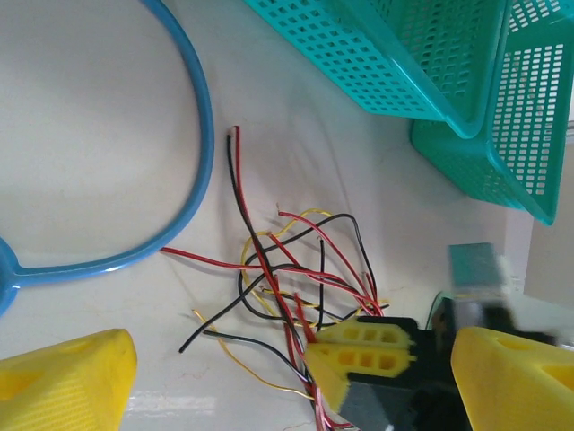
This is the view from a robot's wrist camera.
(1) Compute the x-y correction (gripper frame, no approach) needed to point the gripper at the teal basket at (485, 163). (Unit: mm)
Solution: right by 199, then down by 36
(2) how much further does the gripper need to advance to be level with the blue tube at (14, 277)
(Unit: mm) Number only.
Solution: 78
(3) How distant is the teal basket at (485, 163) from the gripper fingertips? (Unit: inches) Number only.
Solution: 13.5
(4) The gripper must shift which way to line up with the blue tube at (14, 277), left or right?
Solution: left
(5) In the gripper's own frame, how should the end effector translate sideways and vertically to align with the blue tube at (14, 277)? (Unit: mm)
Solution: left by 143, then down by 35
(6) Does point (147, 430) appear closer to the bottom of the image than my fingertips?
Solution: yes
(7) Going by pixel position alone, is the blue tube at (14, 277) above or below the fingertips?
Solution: above
